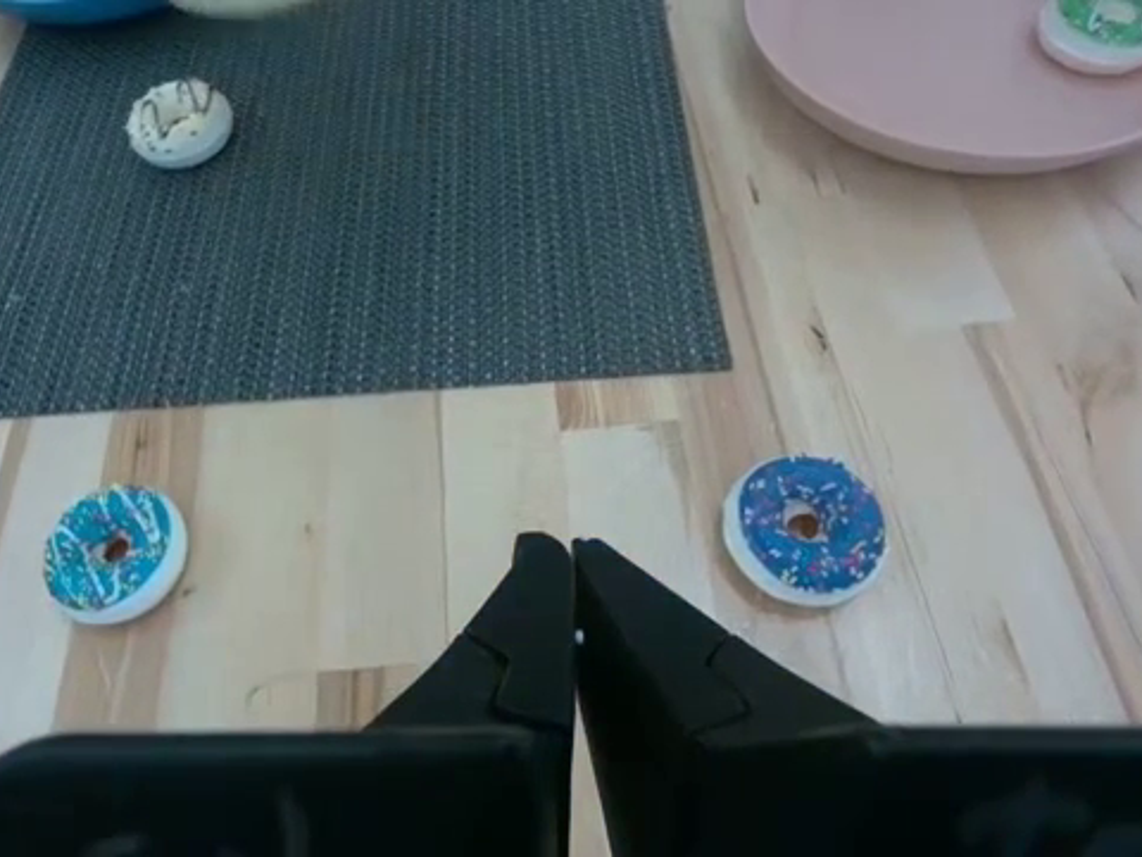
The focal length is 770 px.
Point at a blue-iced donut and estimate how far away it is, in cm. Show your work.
Pixel: (115, 555)
Opposite edges: (46, 554), (184, 554)
Apparent size = 184 − 46 = 138 px
True size ≈ 4.6 cm
Distance from the camera = focal length × true size ÷ apparent size = 770 × 4.6 ÷ 138 = 25.7 cm
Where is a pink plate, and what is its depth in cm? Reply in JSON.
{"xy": [924, 74], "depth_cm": 34.2}
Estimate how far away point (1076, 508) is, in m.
0.25
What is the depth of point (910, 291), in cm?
29.7
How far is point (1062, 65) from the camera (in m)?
0.33
